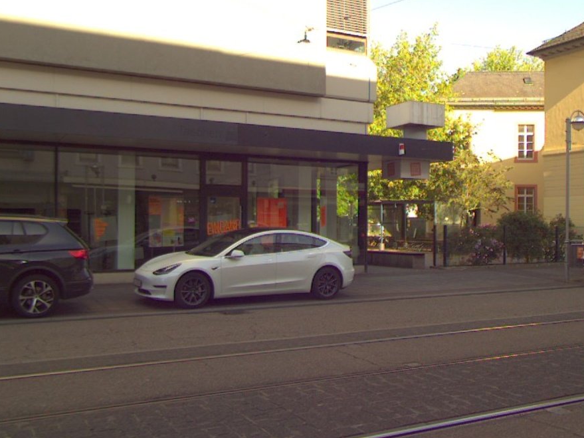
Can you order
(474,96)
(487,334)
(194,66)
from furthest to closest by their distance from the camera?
(474,96), (194,66), (487,334)

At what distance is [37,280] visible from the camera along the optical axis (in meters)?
11.3

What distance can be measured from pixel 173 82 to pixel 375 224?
2646 cm

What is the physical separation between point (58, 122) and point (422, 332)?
915cm

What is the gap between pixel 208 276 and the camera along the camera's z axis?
40.9 feet

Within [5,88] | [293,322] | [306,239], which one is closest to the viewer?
[293,322]

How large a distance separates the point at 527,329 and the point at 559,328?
50cm

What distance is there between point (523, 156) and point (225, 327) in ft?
122

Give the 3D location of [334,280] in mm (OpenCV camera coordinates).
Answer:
(911, 1264, 13859)

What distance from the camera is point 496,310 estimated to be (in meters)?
9.99

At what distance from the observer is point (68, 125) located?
13795 millimetres

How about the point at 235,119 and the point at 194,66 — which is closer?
the point at 235,119

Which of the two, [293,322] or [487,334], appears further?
[293,322]

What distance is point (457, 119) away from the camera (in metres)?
42.9

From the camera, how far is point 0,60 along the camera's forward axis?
49.2ft

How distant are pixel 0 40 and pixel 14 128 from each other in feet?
6.97

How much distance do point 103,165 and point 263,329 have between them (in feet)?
37.8

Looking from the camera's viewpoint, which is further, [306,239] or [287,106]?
[287,106]

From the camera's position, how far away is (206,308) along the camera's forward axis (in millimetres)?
11799

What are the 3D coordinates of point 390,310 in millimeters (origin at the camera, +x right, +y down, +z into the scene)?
(1678, 1476, 10926)

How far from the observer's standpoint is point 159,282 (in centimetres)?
1224

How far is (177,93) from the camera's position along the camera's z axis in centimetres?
1668

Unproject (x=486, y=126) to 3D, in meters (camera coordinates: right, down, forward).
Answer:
(12.90, -5.90, 42.48)
